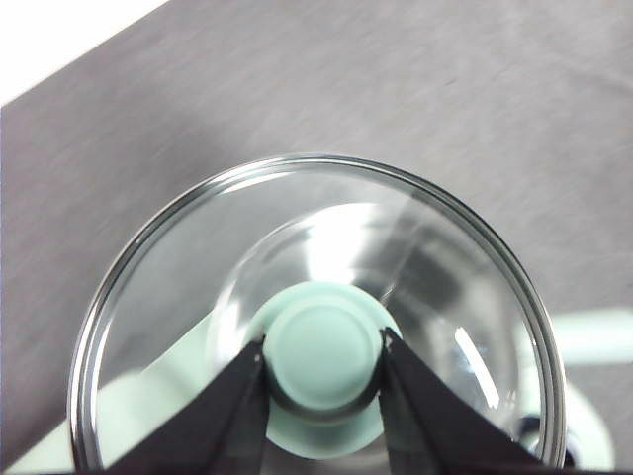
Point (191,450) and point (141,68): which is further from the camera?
point (141,68)
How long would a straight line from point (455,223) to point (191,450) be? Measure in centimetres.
13 centimetres
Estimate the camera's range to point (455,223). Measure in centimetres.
17 centimetres
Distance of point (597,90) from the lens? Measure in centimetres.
46 centimetres
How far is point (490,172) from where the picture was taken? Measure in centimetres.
42 centimetres
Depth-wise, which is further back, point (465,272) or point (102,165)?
point (102,165)
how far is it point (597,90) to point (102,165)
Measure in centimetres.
49 centimetres
